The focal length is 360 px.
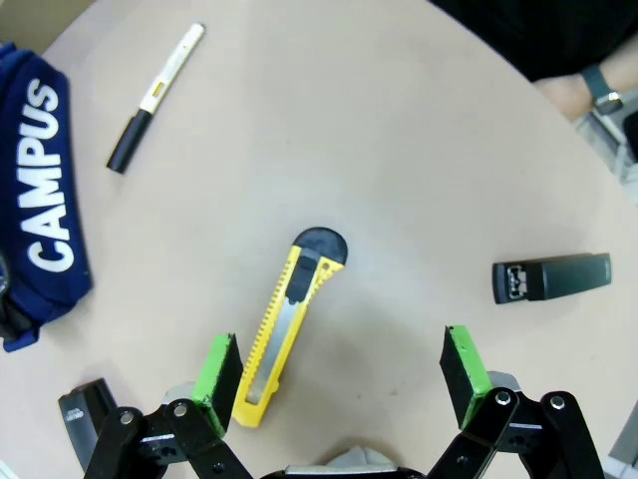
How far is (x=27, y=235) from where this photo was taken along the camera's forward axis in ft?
0.58

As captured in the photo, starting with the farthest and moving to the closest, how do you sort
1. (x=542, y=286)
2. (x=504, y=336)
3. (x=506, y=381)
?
(x=504, y=336)
(x=542, y=286)
(x=506, y=381)

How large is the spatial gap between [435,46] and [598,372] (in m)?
0.35

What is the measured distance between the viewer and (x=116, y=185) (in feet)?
0.78

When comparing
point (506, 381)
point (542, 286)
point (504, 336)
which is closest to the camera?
point (506, 381)

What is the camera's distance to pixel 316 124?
0.26 metres

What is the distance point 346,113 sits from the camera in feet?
0.86

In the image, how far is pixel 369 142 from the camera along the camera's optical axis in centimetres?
26.1

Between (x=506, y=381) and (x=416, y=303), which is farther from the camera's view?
(x=416, y=303)

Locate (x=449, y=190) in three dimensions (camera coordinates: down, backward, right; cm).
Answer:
(-4.4, -26.5, 10.0)

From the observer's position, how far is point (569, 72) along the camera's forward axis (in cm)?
32.0

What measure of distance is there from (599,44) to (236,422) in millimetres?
524

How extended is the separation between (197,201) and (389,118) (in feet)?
0.51

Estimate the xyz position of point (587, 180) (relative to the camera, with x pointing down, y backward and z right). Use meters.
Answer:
(-0.067, -0.286, 0.266)

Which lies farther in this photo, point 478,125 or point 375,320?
point 478,125

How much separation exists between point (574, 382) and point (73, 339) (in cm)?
42.7

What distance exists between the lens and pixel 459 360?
0.11 metres

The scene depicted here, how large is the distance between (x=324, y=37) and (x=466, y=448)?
0.30 metres

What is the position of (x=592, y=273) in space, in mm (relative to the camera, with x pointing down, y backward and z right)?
(21, -229, 216)

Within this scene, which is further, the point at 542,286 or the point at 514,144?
the point at 514,144

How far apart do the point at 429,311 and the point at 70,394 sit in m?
0.27

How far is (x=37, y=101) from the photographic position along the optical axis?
0.19m

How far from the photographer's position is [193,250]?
0.24m
